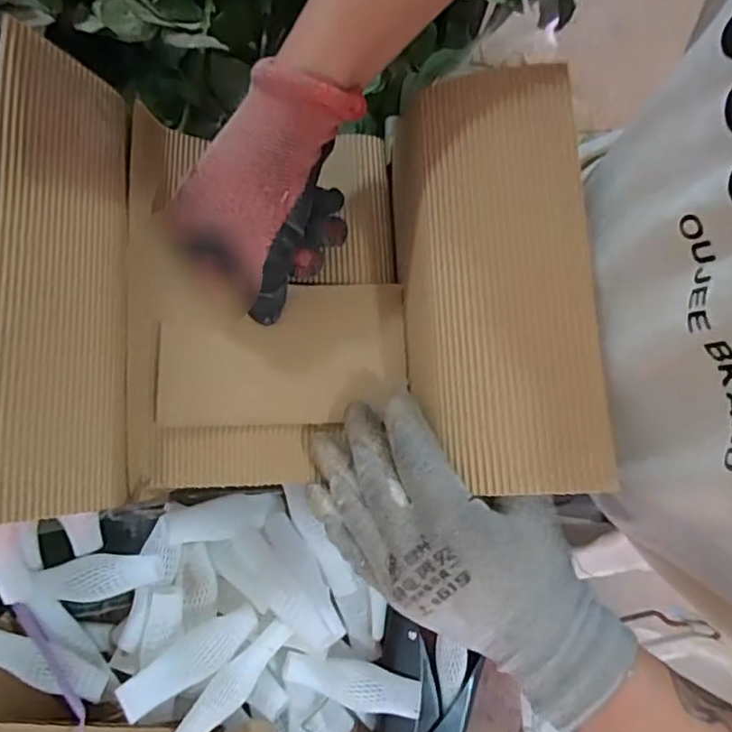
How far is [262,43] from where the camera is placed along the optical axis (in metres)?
0.404

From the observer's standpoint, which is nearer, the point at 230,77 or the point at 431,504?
the point at 431,504

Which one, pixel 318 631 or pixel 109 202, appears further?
pixel 318 631

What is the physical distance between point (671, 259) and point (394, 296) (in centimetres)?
15.0

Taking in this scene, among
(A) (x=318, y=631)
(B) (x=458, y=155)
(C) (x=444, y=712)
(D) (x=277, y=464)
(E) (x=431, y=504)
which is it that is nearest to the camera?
(E) (x=431, y=504)

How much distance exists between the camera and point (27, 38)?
254mm

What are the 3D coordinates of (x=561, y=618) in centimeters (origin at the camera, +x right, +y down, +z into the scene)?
(8.6, 11.1, 28.1)

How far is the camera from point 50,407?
26.1 centimetres

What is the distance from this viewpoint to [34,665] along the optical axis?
1.260 ft

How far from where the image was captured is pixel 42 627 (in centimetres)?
39.4

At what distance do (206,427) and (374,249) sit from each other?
14.0cm

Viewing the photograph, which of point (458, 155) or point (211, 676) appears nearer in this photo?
point (458, 155)

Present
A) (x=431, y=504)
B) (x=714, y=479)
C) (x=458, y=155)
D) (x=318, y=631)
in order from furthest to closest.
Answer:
(x=318, y=631), (x=458, y=155), (x=431, y=504), (x=714, y=479)

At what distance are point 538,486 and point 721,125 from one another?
159mm

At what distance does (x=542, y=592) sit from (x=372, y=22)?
268 millimetres

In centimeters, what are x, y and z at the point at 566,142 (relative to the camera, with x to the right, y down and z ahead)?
(9.8, -11.0, 29.9)

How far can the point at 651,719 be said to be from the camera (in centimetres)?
27.7

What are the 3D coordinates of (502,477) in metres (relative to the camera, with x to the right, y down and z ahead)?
(0.061, 0.050, 0.283)

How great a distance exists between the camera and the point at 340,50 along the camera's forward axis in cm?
27.1

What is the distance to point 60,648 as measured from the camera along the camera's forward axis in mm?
391

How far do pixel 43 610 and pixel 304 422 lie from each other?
8.90 inches

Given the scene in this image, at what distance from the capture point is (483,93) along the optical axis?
304mm

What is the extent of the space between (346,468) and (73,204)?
0.607 ft
